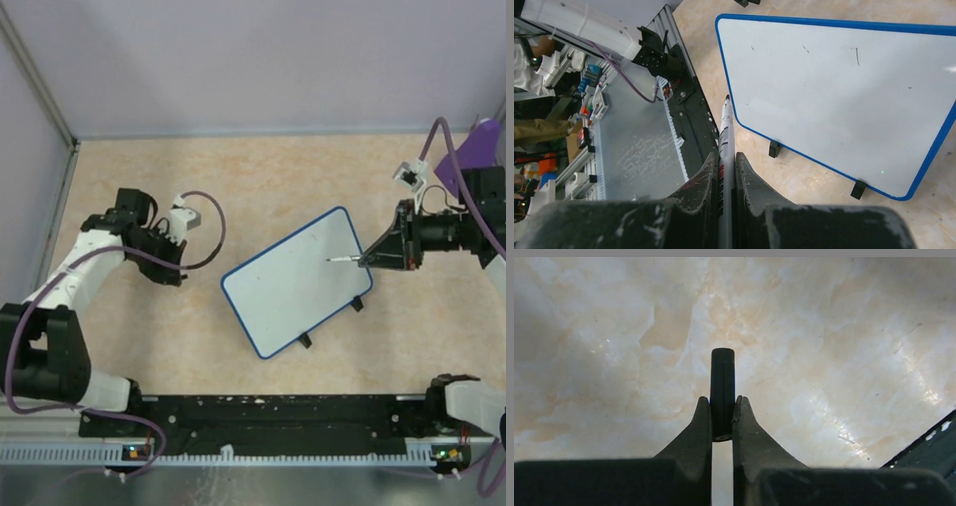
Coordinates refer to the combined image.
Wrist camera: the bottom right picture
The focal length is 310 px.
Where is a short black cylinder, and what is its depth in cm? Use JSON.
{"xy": [723, 378], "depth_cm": 13.8}
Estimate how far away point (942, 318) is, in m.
0.247
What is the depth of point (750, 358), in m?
0.227
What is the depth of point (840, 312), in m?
0.227
